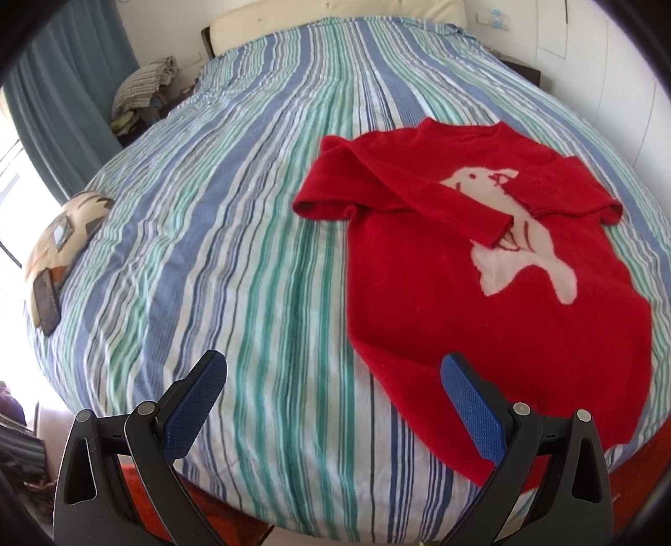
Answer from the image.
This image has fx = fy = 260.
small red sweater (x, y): (495, 290)
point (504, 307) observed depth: 176 millimeters
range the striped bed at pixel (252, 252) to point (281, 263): 40 millimeters
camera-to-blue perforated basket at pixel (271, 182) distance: No blue perforated basket visible
